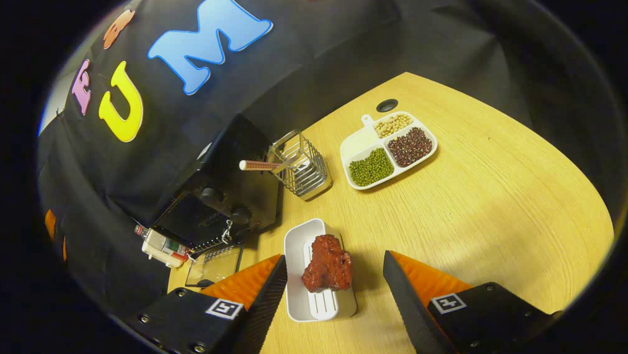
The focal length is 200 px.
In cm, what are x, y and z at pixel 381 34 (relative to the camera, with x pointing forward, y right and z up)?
(39.1, 17.6, 44.7)

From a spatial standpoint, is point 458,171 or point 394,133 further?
point 394,133

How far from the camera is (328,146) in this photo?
0.430 metres

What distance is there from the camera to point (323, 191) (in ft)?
1.155

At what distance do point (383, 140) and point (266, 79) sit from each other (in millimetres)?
388

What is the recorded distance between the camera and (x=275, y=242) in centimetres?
34.4

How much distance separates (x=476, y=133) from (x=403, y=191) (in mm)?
160

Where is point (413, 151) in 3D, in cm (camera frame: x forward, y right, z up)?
(26.0, 14.4, 4.1)

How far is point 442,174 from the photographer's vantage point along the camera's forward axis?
22.6 cm

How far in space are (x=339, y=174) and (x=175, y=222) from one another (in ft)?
1.281

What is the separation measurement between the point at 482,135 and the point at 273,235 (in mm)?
409

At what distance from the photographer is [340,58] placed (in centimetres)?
44.9

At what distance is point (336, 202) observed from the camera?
1.042 ft

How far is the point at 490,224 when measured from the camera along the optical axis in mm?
145

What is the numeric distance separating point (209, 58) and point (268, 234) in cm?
56.0

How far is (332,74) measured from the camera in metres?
0.478

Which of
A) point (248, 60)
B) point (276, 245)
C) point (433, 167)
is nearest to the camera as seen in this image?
point (433, 167)

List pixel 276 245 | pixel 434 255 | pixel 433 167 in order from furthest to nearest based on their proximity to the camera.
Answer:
pixel 276 245, pixel 433 167, pixel 434 255

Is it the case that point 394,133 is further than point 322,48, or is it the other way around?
point 322,48

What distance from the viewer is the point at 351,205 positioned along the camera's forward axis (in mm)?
294

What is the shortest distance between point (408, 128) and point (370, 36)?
1.195ft

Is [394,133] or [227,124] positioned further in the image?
[227,124]

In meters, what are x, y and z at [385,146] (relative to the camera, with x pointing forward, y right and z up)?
(0.299, 0.114, 0.055)
